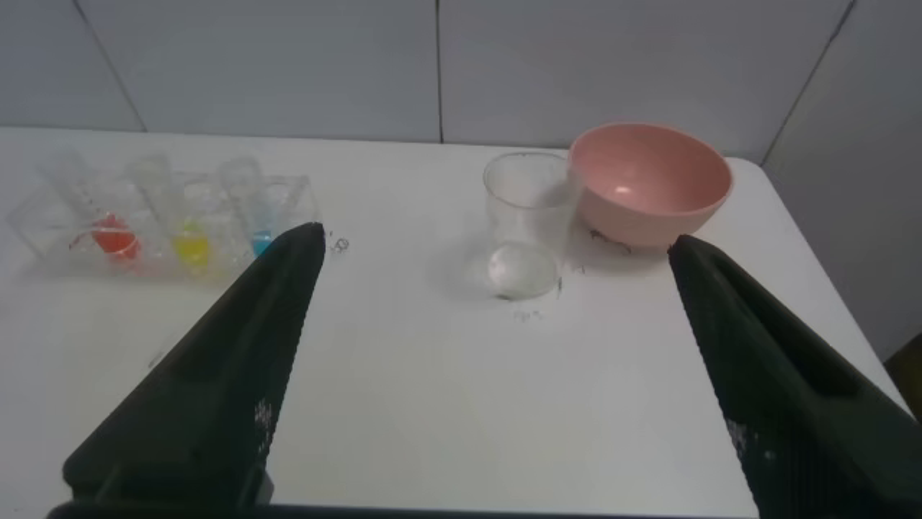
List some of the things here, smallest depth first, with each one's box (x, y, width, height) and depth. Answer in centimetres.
- clear test tube: [37, 150, 103, 112], 36.3 cm
- clear test tube: [127, 153, 83, 121], 41.5 cm
- clear plastic cup: [484, 153, 95, 145], 42.1 cm
- clear test tube rack: [6, 172, 314, 108], 42.3 cm
- pink bowl: [569, 124, 163, 124], 49.4 cm

